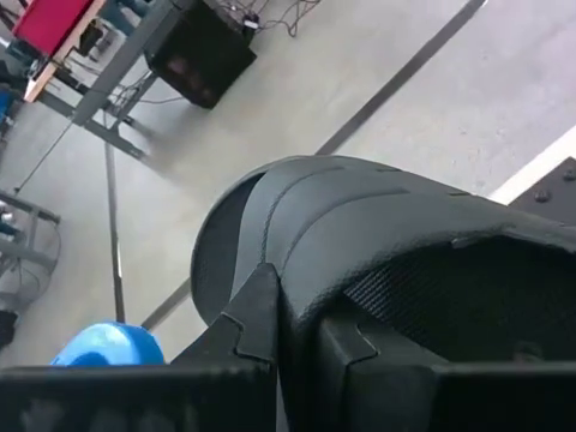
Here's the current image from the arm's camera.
The depth at the surface at (x=510, y=190) is 1.0ft.
From where the picture was taken, the surface at (x=281, y=127) is about 6.3ft away.
The surface at (x=123, y=286) is at a depth of 7.3ft.
